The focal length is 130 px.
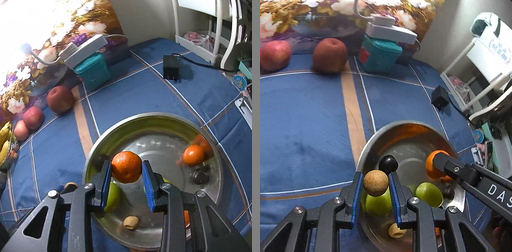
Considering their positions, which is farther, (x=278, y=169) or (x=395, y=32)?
(x=395, y=32)

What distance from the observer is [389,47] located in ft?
0.827

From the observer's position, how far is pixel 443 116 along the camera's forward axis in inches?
14.05

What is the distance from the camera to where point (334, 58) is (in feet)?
0.701

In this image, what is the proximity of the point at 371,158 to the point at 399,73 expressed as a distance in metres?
0.276

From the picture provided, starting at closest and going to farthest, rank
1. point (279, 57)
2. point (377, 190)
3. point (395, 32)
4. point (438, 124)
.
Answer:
point (377, 190)
point (279, 57)
point (395, 32)
point (438, 124)

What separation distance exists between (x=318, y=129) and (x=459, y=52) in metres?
0.676

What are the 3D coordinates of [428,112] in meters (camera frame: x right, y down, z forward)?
(0.111, -0.035, 0.327)

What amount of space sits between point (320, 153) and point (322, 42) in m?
0.214

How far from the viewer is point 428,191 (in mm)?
176

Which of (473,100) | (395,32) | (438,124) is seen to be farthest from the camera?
(473,100)

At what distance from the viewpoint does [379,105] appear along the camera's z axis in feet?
0.841

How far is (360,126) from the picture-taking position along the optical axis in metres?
0.212

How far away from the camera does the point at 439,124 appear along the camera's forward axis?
1.065 ft

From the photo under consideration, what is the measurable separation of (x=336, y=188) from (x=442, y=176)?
0.137m

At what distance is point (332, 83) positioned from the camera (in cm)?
23.2

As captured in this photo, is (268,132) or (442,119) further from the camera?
(442,119)

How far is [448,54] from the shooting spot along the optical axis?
1.647 ft

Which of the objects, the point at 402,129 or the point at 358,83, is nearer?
the point at 402,129

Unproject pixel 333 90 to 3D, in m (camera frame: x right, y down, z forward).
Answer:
(-0.097, -0.068, 0.224)

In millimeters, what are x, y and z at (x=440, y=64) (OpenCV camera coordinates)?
(269, -306, 551)

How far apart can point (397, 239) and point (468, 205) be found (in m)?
0.229

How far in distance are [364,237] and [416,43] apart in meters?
0.462
